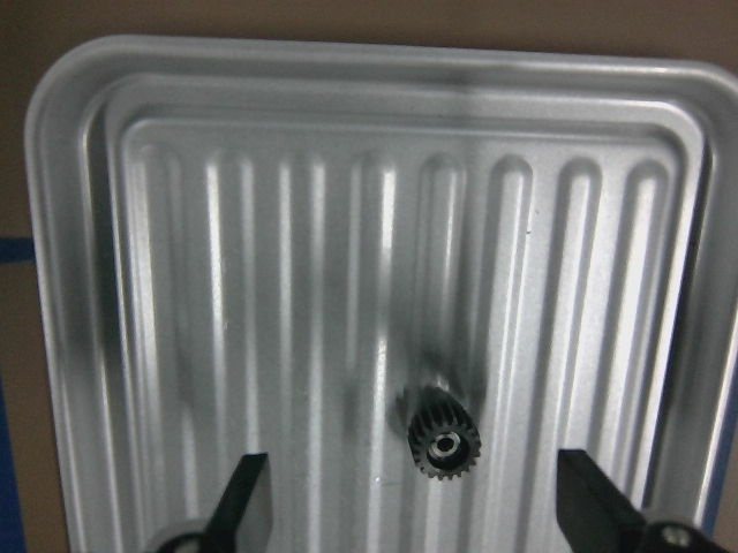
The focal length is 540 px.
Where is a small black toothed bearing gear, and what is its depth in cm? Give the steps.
Pixel: (444, 440)
Opposite edges: (444, 392), (444, 477)
Size in the image = 477 - 392 = 85 px
Actual size ≈ 2.6 cm
Depth = focal length × actual size / size in the image = 540 × 2.6 / 85 = 16.5 cm
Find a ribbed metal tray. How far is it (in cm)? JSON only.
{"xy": [278, 224], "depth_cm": 15.7}
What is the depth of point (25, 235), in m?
0.15
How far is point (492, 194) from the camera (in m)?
0.16
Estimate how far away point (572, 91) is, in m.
0.15
